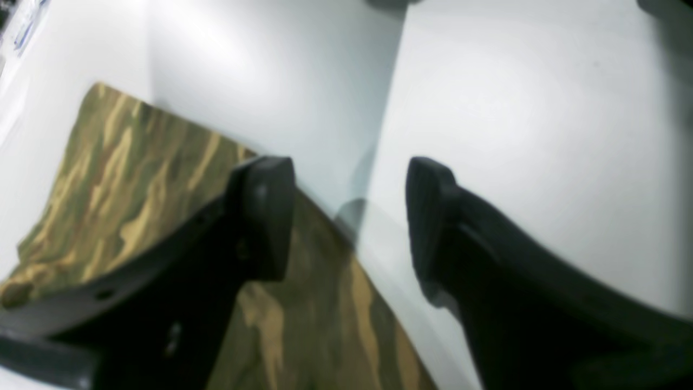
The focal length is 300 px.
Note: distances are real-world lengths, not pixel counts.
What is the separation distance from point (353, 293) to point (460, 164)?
0.068m

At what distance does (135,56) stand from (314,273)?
0.902ft

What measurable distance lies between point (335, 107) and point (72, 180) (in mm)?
261

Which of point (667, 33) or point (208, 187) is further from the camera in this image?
point (208, 187)

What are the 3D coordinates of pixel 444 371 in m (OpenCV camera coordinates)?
(0.034, 0.062, 0.103)

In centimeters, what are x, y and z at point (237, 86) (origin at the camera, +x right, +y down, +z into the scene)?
(-7.2, -7.1, 19.3)

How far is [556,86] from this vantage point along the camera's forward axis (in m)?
0.111

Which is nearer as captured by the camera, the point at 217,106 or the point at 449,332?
the point at 449,332

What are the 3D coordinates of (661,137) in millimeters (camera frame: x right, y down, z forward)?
(100, -18, 93)

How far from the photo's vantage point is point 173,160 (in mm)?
203

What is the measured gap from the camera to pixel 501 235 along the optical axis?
68mm

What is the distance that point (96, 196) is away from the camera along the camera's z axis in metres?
0.235

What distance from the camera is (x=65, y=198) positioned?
10.21 inches

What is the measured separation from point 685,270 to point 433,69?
11.1 cm

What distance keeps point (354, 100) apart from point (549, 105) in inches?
3.29

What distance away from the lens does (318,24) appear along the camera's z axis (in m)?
0.175

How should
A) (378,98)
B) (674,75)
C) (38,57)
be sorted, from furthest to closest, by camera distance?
1. (38,57)
2. (378,98)
3. (674,75)

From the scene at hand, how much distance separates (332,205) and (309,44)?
10.1cm

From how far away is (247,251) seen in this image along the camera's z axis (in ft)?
0.294

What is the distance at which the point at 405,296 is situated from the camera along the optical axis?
0.116 meters

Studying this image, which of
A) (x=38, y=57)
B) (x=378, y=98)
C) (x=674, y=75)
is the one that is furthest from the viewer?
(x=38, y=57)

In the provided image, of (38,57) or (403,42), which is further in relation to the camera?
(38,57)

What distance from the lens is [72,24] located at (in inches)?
14.48
